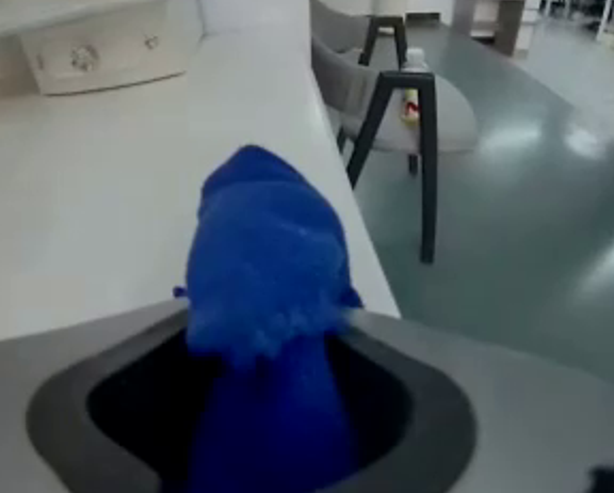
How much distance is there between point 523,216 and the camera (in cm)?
119.9

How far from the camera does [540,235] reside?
1.147 meters

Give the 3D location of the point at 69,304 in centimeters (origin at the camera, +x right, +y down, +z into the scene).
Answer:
(-11.2, 3.5, 13.7)

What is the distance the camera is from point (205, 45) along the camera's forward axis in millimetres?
324

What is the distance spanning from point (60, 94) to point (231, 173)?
0.303m

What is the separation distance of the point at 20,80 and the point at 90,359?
0.471 meters

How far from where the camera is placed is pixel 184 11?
0.253 m

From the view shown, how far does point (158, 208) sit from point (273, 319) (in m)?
0.121

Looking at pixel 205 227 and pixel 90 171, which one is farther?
pixel 90 171

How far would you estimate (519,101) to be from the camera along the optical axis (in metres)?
1.750

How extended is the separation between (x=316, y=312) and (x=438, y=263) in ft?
3.526

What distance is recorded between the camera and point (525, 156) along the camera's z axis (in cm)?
141.9

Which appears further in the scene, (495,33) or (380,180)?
(495,33)

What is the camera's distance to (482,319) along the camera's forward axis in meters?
0.967

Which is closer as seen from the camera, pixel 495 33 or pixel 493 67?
pixel 493 67

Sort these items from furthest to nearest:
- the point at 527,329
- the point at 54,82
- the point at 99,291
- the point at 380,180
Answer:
the point at 380,180
the point at 527,329
the point at 54,82
the point at 99,291

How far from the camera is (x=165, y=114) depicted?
0.751 ft

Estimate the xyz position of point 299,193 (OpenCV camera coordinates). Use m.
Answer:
(-0.002, -0.017, 0.103)

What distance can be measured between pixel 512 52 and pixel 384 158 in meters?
2.621

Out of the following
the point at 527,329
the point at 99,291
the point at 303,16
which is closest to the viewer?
the point at 99,291

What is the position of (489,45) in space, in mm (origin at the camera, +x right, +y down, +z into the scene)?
(2038, -1963, 2784)

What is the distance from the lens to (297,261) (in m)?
0.094

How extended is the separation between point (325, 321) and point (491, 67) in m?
2.747
